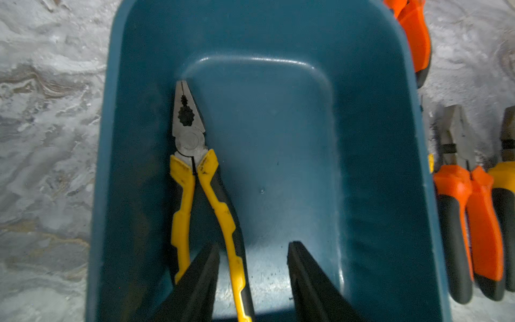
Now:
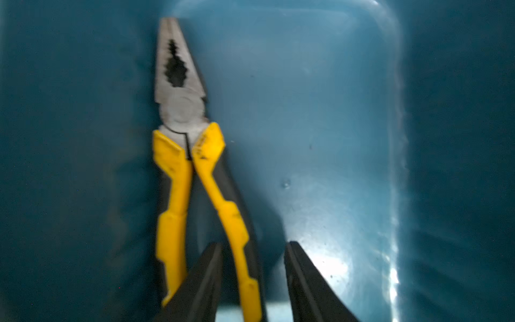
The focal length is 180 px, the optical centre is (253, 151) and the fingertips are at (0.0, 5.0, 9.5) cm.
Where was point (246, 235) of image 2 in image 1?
[234, 225]
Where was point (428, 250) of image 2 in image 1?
[359, 231]
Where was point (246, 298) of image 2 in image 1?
[234, 270]
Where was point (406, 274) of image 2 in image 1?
[347, 250]
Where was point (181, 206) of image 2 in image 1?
[189, 206]
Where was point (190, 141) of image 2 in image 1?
[195, 162]
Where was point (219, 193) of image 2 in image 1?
[215, 196]
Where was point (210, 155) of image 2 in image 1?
[209, 171]
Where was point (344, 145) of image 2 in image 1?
[300, 161]
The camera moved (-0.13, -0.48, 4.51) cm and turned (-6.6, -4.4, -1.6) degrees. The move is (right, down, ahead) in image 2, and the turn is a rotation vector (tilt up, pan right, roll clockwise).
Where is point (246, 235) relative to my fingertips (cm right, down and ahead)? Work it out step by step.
Match in image 1: (234, 225)
Lens distortion: small
Corrected for the turn = (234, 225) rotated by (6.6, 4.4, 1.6) degrees = (247, 201)
Parallax in y = 201 − 235 = -34 px
Pixels from centre = 201 − 151 = 50 px
Depth = (focal length × move down − pixels from centre × move ahead) ÷ parallax = (180 × (-0.48) − 50 × 4.51) ÷ (-34) = (-86.4 − 225.5) ÷ (-34) = -311.9 ÷ (-34) = 9.2 cm
Right of the camera ≈ -0.3 cm
Down from the camera ≈ 4.0 cm
From the fingertips = (right, down, depth) − fingertips = (-0.3, 4.0, 9.2) − (0.0, 5.0, 9.5) = (-0.3, -1.0, -0.3) cm
Between the fingers? maybe
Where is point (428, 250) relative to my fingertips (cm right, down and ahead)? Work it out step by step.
Match in image 1: (359, 231)
Lens distortion: small
Corrected for the turn = (359, 231) rotated by (6.6, 4.4, 1.6) degrees = (371, 214)
Parallax in x = 371 − 428 = -57 px
Pixels from centre = 371 − 253 = 118 px
Depth = (focal length × move right − pixels from centre × move ahead) ÷ parallax = (180 × (-0.13) − 118 × 4.51) ÷ (-57) = (-23.4 − 532.18) ÷ (-57) = -555.58 ÷ (-57) = 9.7 cm
Right of the camera ≈ 9.5 cm
Down from the camera ≈ 5.0 cm
From the fingertips = (right, down, depth) − fingertips = (9.5, 5.0, 9.7) − (0.0, 5.0, 9.5) = (9.5, 0.0, 0.2) cm
Between the fingers? no
